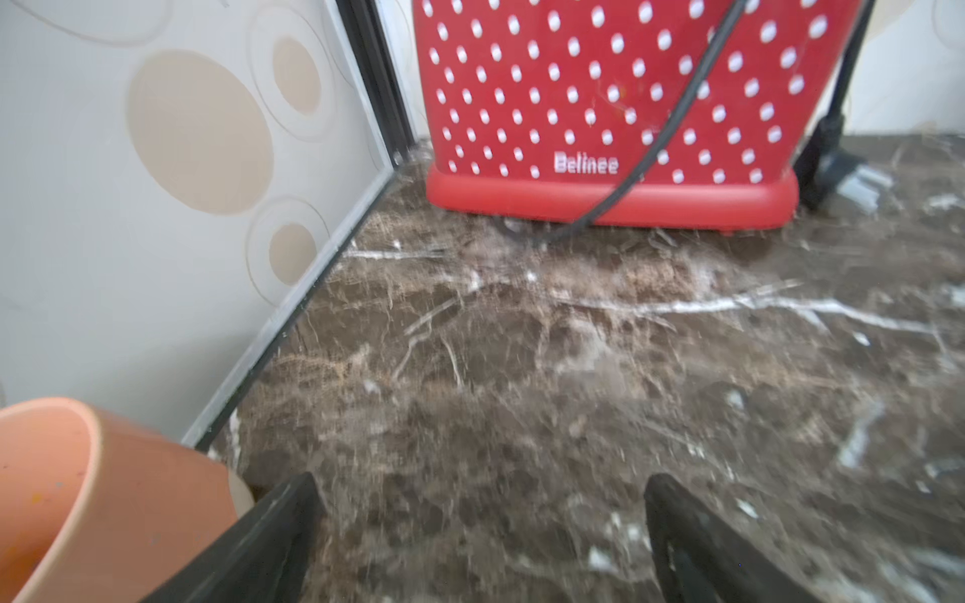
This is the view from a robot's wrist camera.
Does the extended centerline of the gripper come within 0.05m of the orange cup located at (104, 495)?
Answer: No
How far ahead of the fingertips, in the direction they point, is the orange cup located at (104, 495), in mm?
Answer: Approximately 7mm
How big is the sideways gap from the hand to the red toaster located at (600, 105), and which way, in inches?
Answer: 3.0in to the right
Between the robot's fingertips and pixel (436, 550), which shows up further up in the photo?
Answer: The robot's fingertips
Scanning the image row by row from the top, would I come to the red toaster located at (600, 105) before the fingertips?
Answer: Yes
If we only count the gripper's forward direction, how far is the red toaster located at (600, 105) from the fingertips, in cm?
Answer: Approximately 17.9cm
